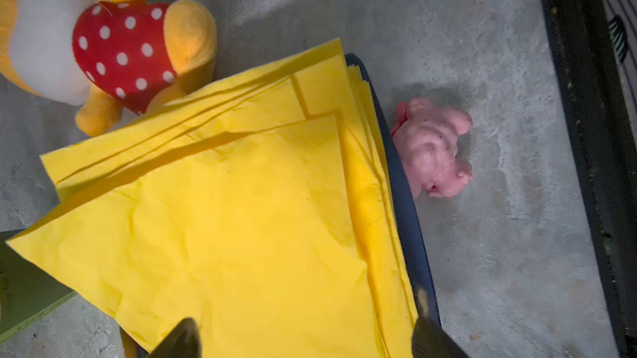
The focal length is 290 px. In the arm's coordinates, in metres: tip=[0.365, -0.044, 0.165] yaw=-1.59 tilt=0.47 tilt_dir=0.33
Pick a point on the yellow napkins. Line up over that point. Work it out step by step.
Yellow napkins: at (235, 226)
Spot straight below the gripper: (324, 253)
Offset right in the picture ≈ -0.058 m
Offset up in the picture ≈ 0.013 m
Picture right, in the arm's axes = (cos(yaw), sin(yaw)) = (cos(-1.59), sin(-1.59)) = (-0.019, -1.000)
Picture up, in the arm's axes = (-sin(yaw), cos(yaw)) = (1.000, -0.019)
Move = offset right * picture right + offset up * picture up = -0.058 * (-0.019, -1.000) + 0.013 * (1.000, -0.019) = (0.014, 0.058) m
New position = tip + move = (0.365, -0.044) + (0.014, 0.058) = (0.379, 0.014) m
Length of the move = sqrt(0.014^2 + 0.058^2) = 0.060 m
Already lined up (within 0.02 m)? 0.060 >= 0.02, so no
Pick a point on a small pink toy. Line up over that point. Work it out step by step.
Small pink toy: at (434, 150)
Spot straight below the gripper: (324, 253)
Offset right in the picture ≈ 0.069 m
Offset up in the picture ≈ 0.058 m
Picture right, in the arm's axes = (cos(yaw), sin(yaw)) = (cos(-1.59), sin(-1.59)) = (-0.019, -1.000)
Picture up, in the arm's axes = (-sin(yaw), cos(yaw)) = (1.000, -0.019)
Move = offset right * picture right + offset up * picture up = 0.069 * (-0.019, -1.000) + 0.058 * (1.000, -0.019) = (0.057, -0.070) m
New position = tip + move = (0.365, -0.044) + (0.057, -0.070) = (0.422, -0.114) m
Length of the move = sqrt(0.057^2 + (-0.070)^2) = 0.090 m
Already lined up (within 0.02 m)? 0.090 >= 0.02, so no
